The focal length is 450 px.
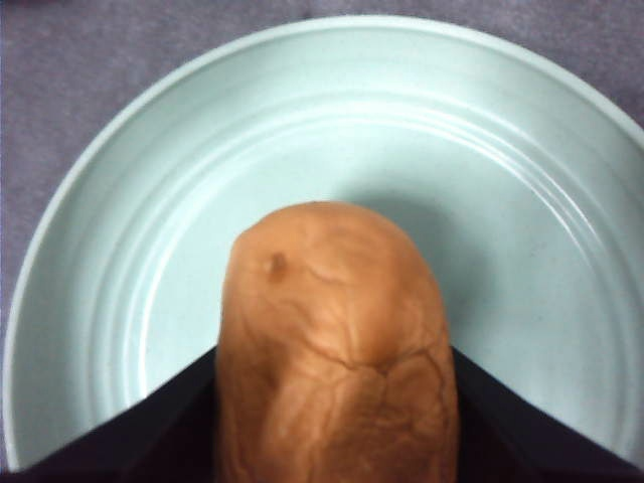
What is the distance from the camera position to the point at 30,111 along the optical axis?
0.573 ft

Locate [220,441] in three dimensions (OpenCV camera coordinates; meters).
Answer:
(-0.020, 0.037, 0.085)

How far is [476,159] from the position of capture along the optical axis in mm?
137

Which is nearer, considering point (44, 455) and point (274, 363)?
point (274, 363)

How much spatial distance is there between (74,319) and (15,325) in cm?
1.6

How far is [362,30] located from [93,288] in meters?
0.115

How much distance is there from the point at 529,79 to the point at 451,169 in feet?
0.104

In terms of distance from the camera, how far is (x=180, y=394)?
9.0 centimetres

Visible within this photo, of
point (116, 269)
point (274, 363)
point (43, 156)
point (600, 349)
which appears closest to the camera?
point (274, 363)

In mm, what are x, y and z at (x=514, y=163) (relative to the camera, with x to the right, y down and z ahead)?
(54, -23, 134)

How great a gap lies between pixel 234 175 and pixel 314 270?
0.239 feet

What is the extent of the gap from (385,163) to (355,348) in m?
0.077

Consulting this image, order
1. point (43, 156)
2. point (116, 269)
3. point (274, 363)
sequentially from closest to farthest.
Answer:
point (274, 363), point (116, 269), point (43, 156)

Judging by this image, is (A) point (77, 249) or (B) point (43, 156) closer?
(A) point (77, 249)

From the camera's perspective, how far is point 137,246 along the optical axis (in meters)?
0.149

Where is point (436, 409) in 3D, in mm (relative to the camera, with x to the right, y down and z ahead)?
(19, 31, 83)

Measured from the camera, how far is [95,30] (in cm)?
17.4

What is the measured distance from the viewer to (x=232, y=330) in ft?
0.296

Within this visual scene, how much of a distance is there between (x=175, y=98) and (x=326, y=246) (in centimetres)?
8.1

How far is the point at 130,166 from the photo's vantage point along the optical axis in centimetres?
14.4

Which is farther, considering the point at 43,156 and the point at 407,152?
the point at 43,156

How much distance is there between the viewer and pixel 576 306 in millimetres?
130

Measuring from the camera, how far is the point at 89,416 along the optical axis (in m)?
0.145
